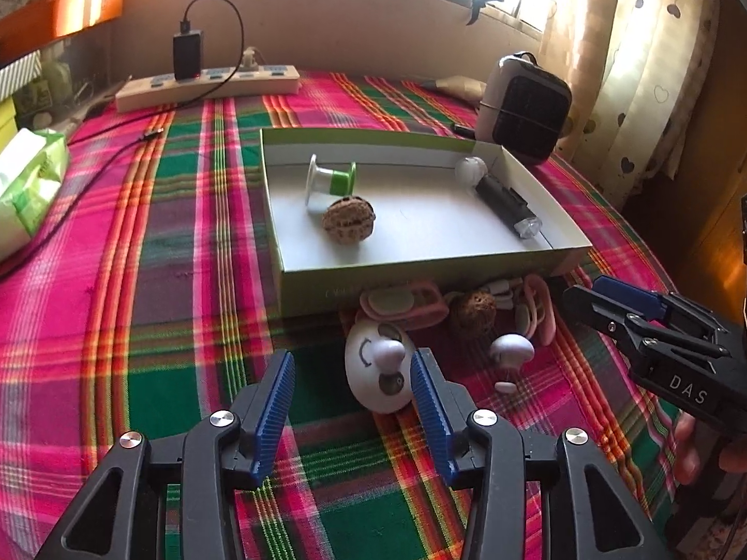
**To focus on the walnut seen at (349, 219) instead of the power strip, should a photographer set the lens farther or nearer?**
nearer

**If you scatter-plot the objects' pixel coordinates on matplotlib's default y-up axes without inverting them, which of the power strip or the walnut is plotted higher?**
the walnut

